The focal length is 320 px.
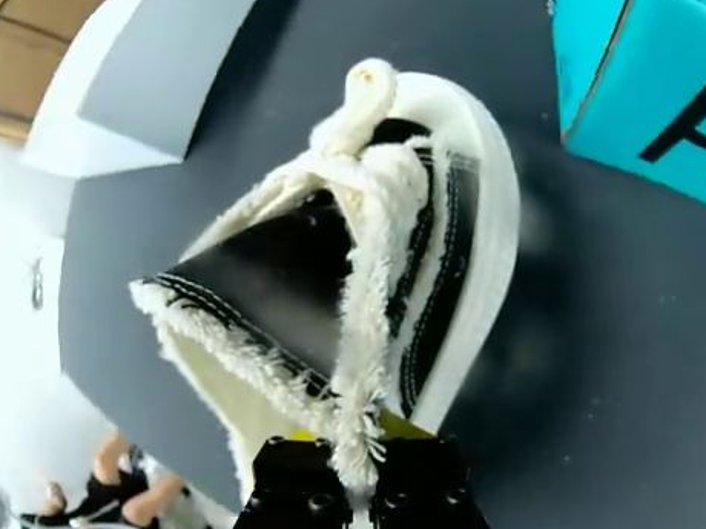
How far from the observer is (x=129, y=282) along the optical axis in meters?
0.328

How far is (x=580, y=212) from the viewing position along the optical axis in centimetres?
17.3

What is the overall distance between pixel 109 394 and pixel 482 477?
0.473 metres

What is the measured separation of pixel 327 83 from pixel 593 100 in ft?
0.690

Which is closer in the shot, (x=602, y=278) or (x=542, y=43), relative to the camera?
(x=602, y=278)

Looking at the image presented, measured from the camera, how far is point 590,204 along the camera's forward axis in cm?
17.1

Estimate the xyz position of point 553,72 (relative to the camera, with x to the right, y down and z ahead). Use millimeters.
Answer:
(151, -153, 184)

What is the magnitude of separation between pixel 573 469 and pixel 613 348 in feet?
0.291

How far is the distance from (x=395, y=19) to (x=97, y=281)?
49.6cm

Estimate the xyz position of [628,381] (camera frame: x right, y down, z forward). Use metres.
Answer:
(0.182, 0.073, 0.147)

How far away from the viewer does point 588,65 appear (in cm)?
11.0

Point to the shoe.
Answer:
[379, 235]

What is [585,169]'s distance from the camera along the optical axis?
0.568ft

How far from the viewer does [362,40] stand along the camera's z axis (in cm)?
24.7

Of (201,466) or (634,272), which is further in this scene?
(201,466)

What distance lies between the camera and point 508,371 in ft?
0.590

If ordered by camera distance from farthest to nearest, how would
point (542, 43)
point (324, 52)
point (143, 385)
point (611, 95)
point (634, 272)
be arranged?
point (143, 385)
point (324, 52)
point (542, 43)
point (634, 272)
point (611, 95)

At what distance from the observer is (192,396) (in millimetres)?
272
